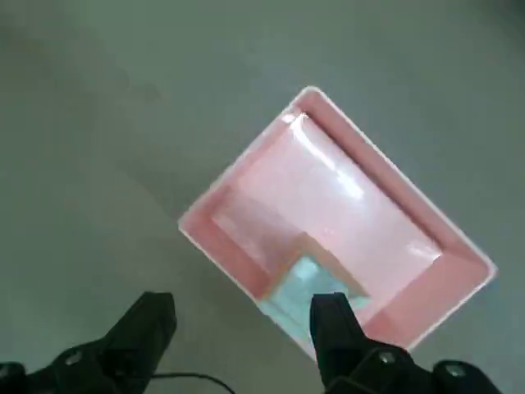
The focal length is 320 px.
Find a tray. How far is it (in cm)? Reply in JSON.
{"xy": [328, 193], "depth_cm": 48.0}
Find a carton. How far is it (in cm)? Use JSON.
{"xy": [308, 284], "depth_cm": 36.5}
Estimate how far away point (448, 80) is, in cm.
45.4
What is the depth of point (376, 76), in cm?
45.9
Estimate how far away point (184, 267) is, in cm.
50.6
